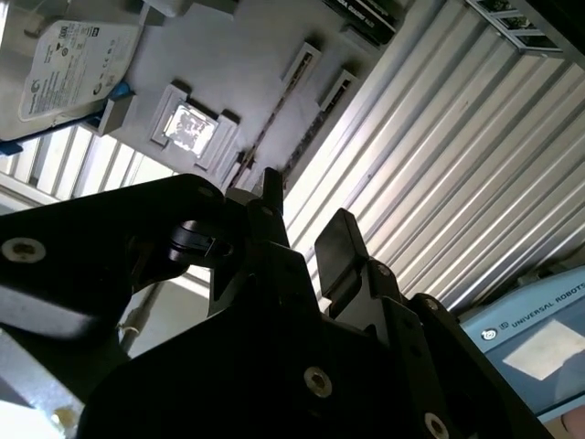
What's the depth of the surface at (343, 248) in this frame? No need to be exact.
Looks like 14 cm.
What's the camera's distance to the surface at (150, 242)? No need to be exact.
9 cm.
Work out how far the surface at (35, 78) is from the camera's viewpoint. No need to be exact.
19 cm.
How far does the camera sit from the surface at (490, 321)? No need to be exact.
Approximately 38 cm.
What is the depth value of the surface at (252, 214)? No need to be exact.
11 cm or so.
